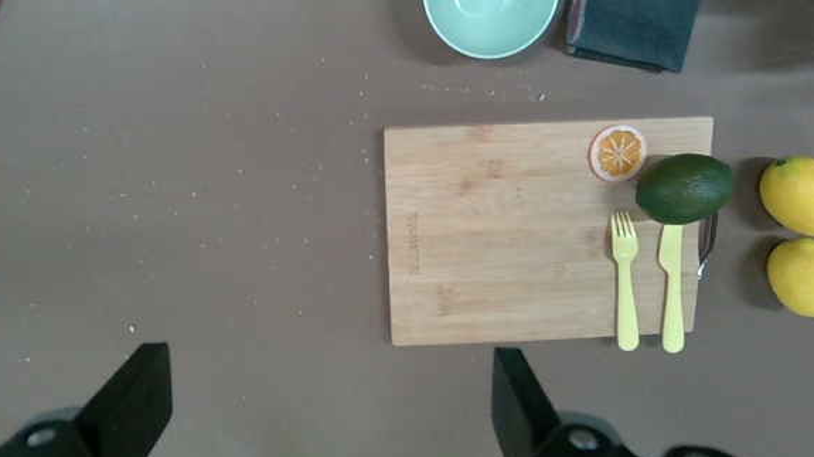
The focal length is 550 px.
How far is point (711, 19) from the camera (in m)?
0.529
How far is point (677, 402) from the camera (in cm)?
61.7
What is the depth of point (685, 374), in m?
0.610
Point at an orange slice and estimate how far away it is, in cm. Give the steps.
Location: (619, 147)
Endpoints: (589, 153), (646, 153)
Size in pixels = 646 - 589 = 57 px
Physical size ≈ 5.6 cm
Distance from the camera = focal length * physical size / size in pixels = 550 * 5.6 / 57 = 54.0 cm
